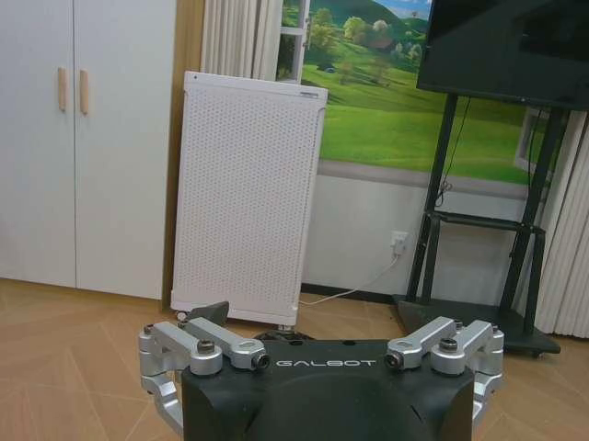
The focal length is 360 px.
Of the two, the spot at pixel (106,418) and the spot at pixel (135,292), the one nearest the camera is the spot at pixel (106,418).
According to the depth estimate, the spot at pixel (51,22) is one hundred forty centimetres from the camera.
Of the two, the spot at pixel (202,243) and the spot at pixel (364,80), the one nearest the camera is the spot at pixel (202,243).
